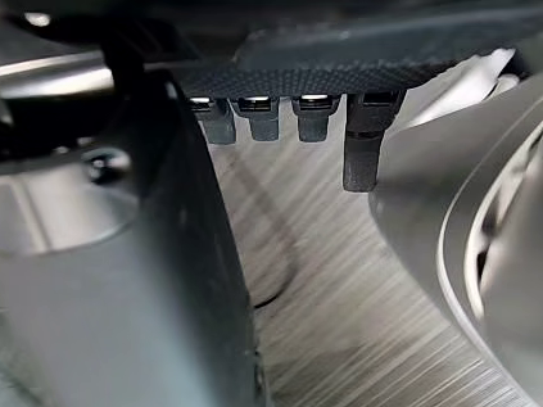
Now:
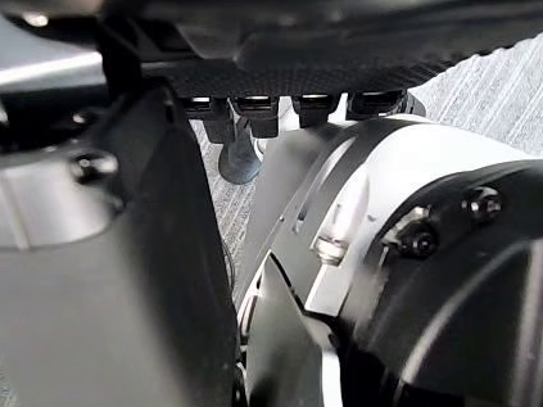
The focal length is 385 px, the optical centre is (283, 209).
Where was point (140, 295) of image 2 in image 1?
moved
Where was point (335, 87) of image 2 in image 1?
on the gripper
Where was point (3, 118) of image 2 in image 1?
on the gripper
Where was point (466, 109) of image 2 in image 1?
out of view
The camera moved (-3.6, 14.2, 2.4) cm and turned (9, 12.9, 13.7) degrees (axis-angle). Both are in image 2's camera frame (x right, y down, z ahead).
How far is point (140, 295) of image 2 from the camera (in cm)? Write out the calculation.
In image 1: it moved, so can't triangulate
Estimated depth ≈ 4.9 cm
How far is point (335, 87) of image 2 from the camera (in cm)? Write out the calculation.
In image 1: it moves with the camera, so can't triangulate
Estimated depth ≈ 9.3 cm
